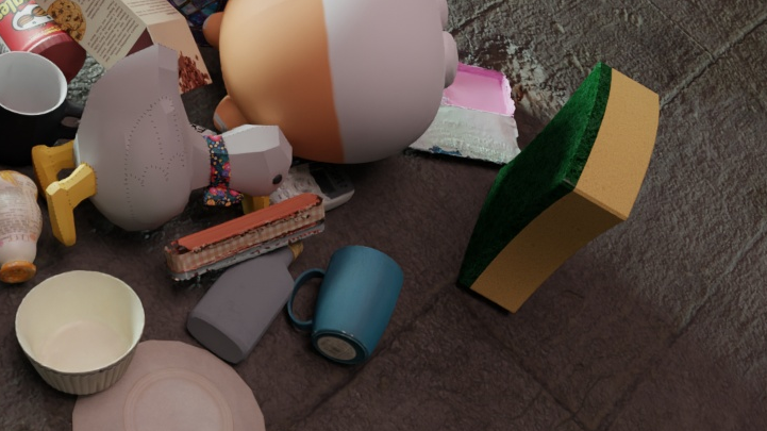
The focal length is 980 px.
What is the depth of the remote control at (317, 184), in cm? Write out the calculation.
Edges: (281, 182), (354, 192)
Physical span across the line of sight ≈ 8.6 cm
Span in pixels = √((354 − 281)² + (192 − 182)²) = 74 px
Depth = focal length × physical span / span in pixels = 980 × 8.6 / 74 = 113.9 cm
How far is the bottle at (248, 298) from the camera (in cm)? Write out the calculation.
Edges: (290, 246), (212, 353)
Physical span across the line of sight ≈ 13.7 cm
Span in pixels = √((290 − 212)² + (353 − 246)²) = 132 px
Depth = focal length × physical span / span in pixels = 980 × 13.7 / 132 = 101.7 cm
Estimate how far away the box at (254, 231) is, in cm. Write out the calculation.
Edges: (167, 265), (325, 208)
Physical span across the line of sight ≈ 17.3 cm
Span in pixels = √((325 − 167)² + (265 − 208)²) = 168 px
Depth = focal length × physical span / span in pixels = 980 × 17.3 / 168 = 100.9 cm
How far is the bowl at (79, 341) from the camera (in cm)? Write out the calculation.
Edges: (14, 331), (143, 331)
Physical span across the line of sight ≈ 11.9 cm
Span in pixels = 143 − 14 = 129 px
Depth = focal length × physical span / span in pixels = 980 × 11.9 / 129 = 90.4 cm
